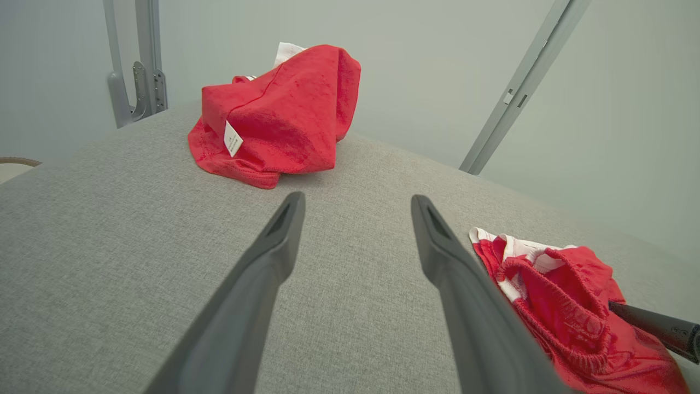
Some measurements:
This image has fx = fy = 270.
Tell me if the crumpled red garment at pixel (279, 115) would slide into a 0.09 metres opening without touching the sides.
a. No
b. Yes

a

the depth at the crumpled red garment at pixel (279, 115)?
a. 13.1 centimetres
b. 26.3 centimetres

b

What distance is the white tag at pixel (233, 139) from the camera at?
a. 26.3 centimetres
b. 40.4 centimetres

a

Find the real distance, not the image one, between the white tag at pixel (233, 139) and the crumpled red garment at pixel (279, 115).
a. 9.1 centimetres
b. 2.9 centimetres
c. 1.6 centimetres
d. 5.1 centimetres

d

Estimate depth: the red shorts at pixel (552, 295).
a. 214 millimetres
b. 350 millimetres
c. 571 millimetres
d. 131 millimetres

a

